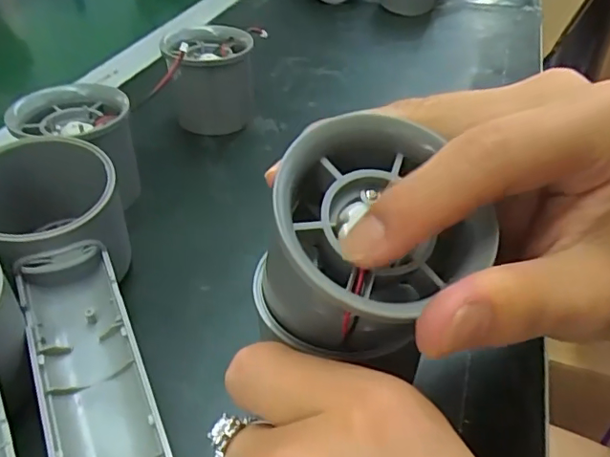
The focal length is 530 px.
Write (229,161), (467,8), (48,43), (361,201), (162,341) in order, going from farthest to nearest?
(48,43), (467,8), (229,161), (162,341), (361,201)

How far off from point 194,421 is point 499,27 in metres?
0.47

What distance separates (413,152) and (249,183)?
0.17 meters

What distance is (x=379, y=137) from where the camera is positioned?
144mm

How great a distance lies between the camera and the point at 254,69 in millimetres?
407

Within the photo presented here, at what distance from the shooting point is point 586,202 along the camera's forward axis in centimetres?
13.4

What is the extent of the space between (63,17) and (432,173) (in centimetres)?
131.1

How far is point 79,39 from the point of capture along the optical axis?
1.24m

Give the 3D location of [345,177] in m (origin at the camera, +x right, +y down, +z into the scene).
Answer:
(0.011, -0.013, 0.139)

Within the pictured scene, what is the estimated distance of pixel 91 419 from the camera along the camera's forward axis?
17.8cm

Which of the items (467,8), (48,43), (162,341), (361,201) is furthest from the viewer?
(48,43)

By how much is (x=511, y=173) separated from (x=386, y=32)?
43.7 cm

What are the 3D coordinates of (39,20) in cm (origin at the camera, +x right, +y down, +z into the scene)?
(-62.2, -48.8, 124.8)

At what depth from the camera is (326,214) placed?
0.13m

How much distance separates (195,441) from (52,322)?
0.228ft

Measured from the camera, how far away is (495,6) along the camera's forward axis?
0.56 meters

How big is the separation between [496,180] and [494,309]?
29 mm

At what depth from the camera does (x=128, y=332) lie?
190 millimetres

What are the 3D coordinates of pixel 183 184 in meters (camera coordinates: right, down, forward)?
(-0.068, -0.024, 0.299)

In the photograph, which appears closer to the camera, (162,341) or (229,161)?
(162,341)

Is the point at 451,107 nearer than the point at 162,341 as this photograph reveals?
Yes

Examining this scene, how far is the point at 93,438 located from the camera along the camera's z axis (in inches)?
6.86

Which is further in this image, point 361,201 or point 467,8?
point 467,8
